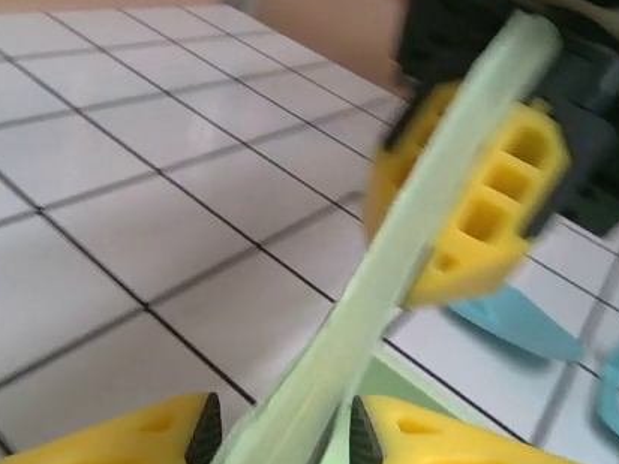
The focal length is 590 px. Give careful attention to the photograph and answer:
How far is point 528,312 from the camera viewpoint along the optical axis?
0.416 m

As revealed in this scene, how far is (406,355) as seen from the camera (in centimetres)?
35.7

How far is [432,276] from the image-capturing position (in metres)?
0.165

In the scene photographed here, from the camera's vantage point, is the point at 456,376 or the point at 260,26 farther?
the point at 260,26

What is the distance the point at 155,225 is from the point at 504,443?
332mm

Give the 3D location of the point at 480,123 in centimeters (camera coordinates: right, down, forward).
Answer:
(4.4, -2.8, 15.4)

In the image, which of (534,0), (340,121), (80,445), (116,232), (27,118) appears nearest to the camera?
(80,445)

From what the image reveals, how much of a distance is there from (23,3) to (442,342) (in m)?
0.553

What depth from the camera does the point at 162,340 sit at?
30.7 cm

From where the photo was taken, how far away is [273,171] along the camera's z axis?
1.597 ft

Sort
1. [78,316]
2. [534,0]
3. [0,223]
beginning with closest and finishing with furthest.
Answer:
[534,0] < [78,316] < [0,223]

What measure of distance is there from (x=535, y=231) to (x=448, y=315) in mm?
248

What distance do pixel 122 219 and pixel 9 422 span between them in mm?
158

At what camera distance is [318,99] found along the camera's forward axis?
0.645 m

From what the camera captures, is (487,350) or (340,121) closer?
(487,350)

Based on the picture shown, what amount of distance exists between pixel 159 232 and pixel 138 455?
1.038ft

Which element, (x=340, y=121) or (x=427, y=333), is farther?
(x=340, y=121)

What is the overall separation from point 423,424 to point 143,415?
39 millimetres

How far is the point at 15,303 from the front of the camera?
0.967ft

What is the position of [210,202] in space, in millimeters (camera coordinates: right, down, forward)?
(-71, -21, 422)

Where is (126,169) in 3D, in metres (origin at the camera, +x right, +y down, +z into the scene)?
(-0.133, -0.045, 0.422)

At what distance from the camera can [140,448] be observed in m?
0.073

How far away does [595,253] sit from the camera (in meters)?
0.548
